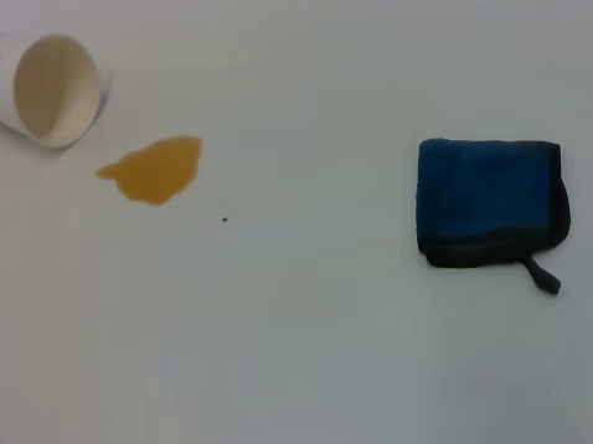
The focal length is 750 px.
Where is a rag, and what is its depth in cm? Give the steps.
Location: (490, 199)
Opposite edges: (415, 214), (569, 218)
Apparent span = √((569 − 415)² + (218 − 214)²) = 154 px
True span ≈ 11.8 cm
Distance = focal length × true span / apparent span = 750 × 11.8 / 154 = 57.5 cm
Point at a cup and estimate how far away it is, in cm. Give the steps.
Location: (56, 89)
Opposite edges: (53, 35), (53, 148)
Apparent span = 148 − 35 = 113 px
True span ≈ 8.9 cm
Distance = focal length × true span / apparent span = 750 × 8.9 / 113 = 59.1 cm
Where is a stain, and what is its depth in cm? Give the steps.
Location: (153, 169)
Opposite edges: (120, 191), (200, 151)
Apparent span = √((200 − 120)² + (191 − 151)²) = 89 px
True span ≈ 7.2 cm
Distance = focal length × true span / apparent span = 750 × 7.2 / 89 = 60.7 cm
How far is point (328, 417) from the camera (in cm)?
50.7
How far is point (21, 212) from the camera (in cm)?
60.1
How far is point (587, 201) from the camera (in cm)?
59.6
